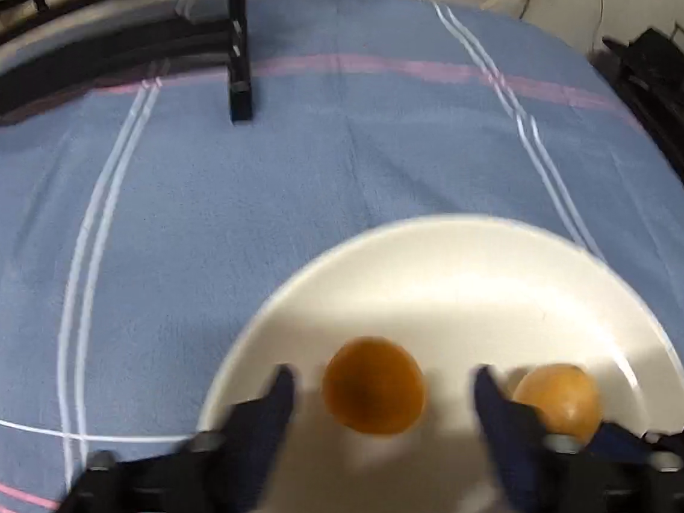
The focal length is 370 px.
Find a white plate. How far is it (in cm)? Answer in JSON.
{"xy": [443, 255], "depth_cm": 17.4}
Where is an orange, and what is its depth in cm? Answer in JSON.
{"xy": [374, 394], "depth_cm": 11.9}
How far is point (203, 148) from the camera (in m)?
0.217
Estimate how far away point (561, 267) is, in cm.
18.3
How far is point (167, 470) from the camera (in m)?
0.061
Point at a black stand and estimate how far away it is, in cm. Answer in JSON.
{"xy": [238, 44], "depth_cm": 21.4}
